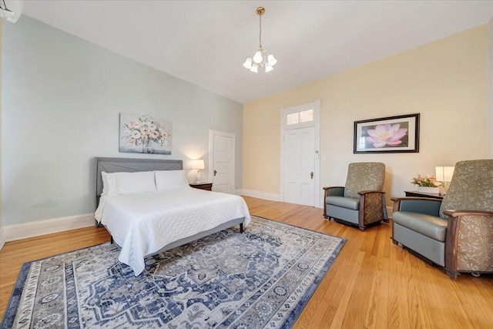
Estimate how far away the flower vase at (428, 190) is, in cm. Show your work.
Endpoints: (416, 189), (439, 190)
True size ≈ 35.9 cm
Apparent size = sqrt((439 - 416)^2 + (190 - 189)^2) = 23 px
Focal length ≈ 180 px
Distance from the camera = focal length * true size / apparent size = 180 * 35.9 / 23 = 281.0 cm
